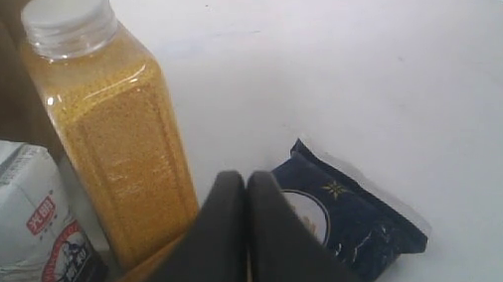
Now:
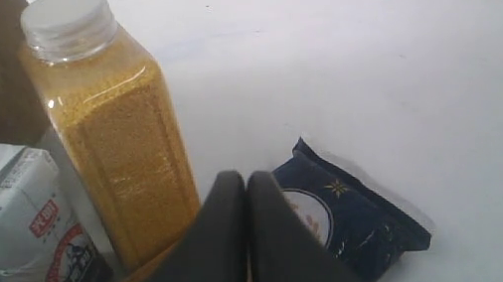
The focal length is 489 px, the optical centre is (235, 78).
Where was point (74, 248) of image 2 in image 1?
[70, 246]
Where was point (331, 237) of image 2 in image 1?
[328, 238]
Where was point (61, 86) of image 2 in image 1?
[60, 83]
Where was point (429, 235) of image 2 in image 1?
[426, 238]
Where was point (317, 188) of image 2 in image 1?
[315, 189]
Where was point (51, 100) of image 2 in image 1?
[50, 97]
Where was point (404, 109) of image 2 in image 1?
[402, 112]
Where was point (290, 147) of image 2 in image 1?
[288, 148]
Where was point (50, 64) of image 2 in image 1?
[50, 60]
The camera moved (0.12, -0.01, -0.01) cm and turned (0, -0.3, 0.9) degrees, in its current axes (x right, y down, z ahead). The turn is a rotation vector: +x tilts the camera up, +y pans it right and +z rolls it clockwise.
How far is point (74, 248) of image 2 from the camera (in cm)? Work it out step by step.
Same point in image 1: (70, 246)
Lens distortion: small
With the camera's turn undone = (70, 246) rotated by (0, 0.3, -0.9) degrees = (75, 248)
Parallax in x = 75 - 74 = 1 px, too small to triangulate
Depth by eye ~ 24.8 cm
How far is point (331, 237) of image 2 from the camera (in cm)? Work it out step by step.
Same point in image 1: (328, 238)
Lens distortion: small
With the camera's turn undone = (328, 238) rotated by (0, 0.3, -0.9) degrees = (333, 237)
Parallax in x = 333 - 331 = 2 px, too small to triangulate
Depth by eye ~ 25.6 cm
